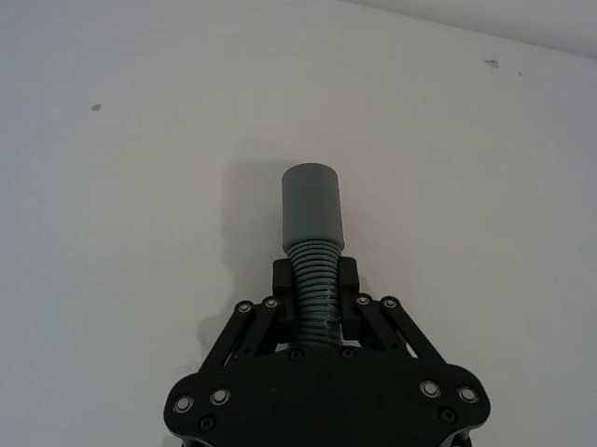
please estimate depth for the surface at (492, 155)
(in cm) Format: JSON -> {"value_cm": 23.9}
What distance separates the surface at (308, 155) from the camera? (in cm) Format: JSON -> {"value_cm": 23.0}
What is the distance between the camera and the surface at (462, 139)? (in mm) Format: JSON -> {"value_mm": 244}
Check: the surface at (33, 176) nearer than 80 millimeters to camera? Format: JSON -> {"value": false}
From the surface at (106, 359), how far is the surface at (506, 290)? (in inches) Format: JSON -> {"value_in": 8.1}
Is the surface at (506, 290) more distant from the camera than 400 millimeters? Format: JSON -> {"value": false}
